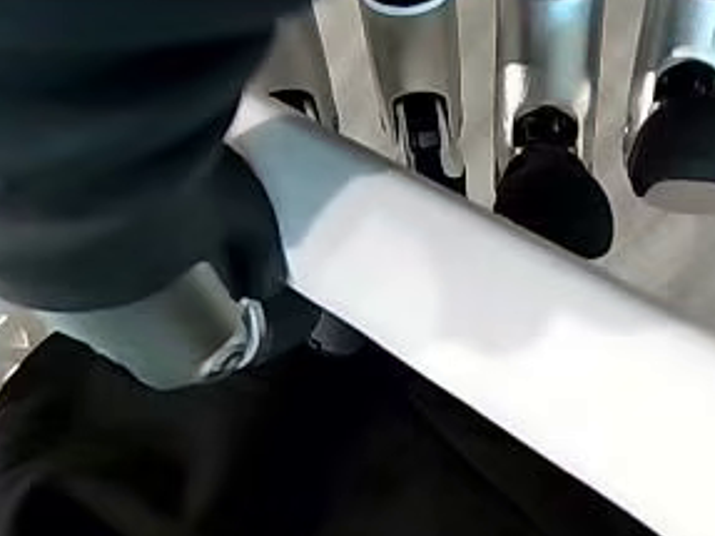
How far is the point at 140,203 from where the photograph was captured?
6.7 centimetres

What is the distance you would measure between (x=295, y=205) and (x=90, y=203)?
36mm

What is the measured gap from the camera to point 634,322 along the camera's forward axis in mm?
79

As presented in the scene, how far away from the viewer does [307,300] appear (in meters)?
0.101

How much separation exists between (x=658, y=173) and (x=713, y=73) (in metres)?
0.018

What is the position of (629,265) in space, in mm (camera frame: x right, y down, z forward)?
(299, -4, 837)

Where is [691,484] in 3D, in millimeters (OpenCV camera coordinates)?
(33, 21, 72)

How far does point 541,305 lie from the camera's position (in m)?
0.082

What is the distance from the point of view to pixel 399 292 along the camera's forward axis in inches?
3.54

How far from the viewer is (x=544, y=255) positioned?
0.278 ft

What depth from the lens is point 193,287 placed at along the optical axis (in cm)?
8.3

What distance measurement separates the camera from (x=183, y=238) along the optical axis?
77 millimetres

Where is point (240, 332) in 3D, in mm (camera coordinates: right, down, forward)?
(-13, 8, 93)

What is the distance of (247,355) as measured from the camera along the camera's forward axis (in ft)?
0.315

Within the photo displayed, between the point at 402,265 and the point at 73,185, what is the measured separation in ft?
0.129

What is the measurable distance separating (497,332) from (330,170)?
0.028m

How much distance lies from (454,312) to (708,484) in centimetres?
3.2

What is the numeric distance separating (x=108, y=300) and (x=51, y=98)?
28 millimetres
